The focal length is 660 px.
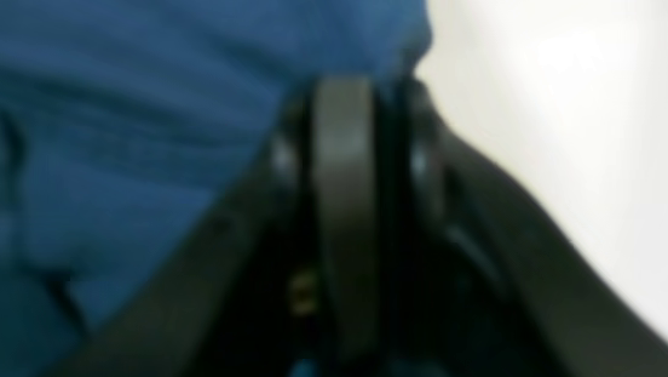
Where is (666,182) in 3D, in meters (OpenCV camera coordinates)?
(0.086, -0.002, 0.166)

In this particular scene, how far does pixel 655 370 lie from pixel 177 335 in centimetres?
4.6

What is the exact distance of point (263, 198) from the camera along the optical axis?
0.305ft

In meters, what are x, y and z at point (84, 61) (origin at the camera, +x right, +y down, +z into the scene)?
(-0.054, -0.028, 0.149)

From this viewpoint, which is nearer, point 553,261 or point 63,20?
point 553,261

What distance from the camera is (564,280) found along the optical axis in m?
0.072

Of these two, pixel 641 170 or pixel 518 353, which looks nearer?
pixel 518 353

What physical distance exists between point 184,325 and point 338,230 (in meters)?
0.033

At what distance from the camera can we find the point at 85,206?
145 mm

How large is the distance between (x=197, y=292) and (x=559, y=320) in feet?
0.127

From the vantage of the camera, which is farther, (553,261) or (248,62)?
(248,62)

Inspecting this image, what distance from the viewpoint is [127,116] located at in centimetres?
14.8

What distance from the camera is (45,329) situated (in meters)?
0.145

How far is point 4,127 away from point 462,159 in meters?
0.105

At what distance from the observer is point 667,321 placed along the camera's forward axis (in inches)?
6.43

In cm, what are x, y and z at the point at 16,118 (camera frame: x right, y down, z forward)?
(-6.9, -1.5, 14.9)

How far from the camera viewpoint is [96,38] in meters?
0.151

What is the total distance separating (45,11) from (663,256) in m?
0.160

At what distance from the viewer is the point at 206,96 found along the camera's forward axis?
14.7cm

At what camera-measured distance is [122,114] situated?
14.8 centimetres

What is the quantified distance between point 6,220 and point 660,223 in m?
0.154
